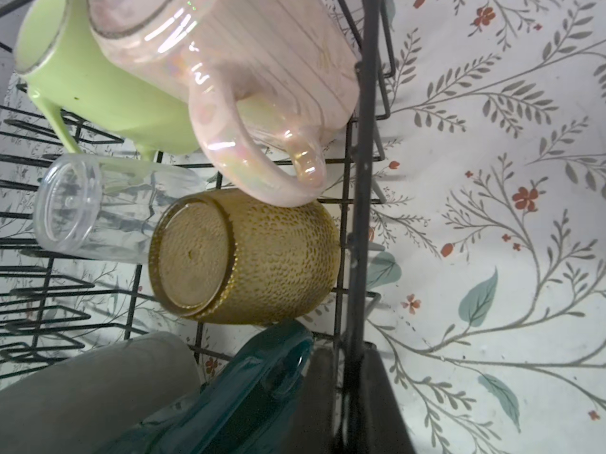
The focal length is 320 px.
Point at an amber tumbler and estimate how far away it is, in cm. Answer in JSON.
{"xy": [243, 261], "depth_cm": 14.3}
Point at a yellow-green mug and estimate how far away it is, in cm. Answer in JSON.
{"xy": [72, 79], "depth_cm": 18.8}
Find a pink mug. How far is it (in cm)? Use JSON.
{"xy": [212, 20], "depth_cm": 11.3}
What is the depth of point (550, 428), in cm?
15.9
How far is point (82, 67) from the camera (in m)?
0.186
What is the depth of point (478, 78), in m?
0.204
